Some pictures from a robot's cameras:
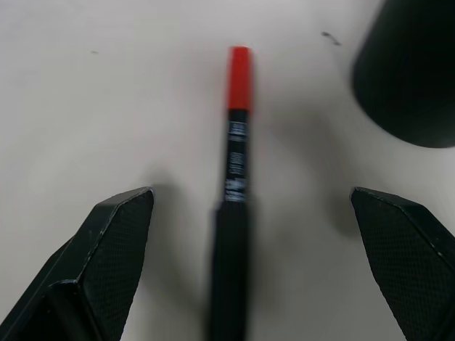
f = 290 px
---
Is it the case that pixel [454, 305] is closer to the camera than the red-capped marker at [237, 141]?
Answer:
yes
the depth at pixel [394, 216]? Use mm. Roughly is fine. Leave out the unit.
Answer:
76
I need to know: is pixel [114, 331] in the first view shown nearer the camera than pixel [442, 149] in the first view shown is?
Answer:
yes
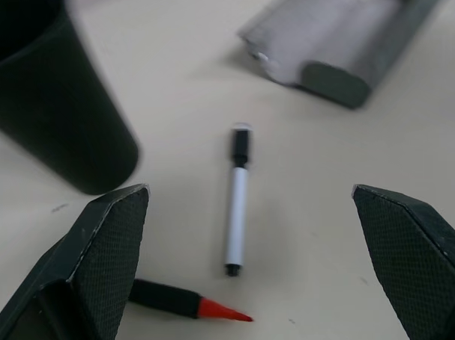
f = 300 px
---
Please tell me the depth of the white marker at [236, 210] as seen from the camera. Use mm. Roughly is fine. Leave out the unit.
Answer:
188
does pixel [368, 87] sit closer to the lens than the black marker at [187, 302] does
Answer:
no
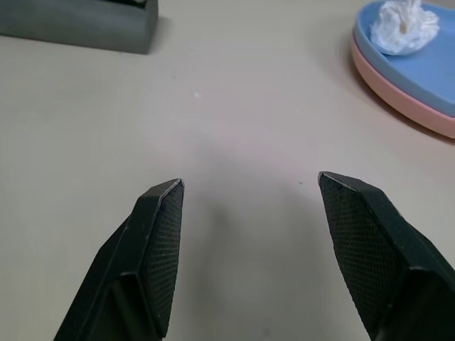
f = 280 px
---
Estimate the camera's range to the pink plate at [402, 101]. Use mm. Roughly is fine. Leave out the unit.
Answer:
212
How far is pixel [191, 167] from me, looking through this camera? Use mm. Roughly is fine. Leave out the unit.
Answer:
170
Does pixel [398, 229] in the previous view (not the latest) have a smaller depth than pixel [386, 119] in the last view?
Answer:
yes
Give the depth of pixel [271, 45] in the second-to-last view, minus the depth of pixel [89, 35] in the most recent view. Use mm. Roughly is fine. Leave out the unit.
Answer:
44
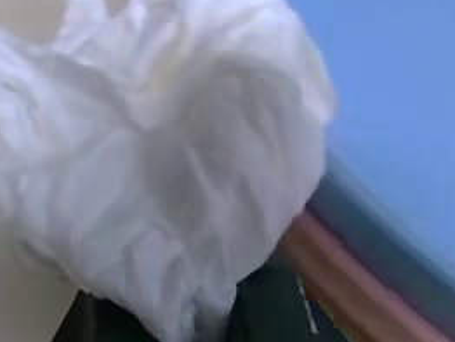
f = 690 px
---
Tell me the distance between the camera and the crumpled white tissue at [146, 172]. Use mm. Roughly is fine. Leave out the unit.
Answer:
73
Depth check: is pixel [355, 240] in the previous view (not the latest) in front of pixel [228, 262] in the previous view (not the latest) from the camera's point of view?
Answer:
yes
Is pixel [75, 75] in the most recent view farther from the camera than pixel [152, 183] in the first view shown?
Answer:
no
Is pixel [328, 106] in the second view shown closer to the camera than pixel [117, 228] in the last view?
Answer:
no
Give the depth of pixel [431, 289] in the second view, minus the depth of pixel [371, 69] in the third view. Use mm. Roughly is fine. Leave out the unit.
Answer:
-158
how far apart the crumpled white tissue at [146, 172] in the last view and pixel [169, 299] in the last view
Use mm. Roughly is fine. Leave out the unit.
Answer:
14
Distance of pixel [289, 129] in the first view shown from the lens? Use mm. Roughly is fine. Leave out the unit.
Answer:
120
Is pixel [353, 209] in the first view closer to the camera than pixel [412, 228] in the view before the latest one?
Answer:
no
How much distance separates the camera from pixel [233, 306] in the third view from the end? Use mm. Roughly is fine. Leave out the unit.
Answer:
161
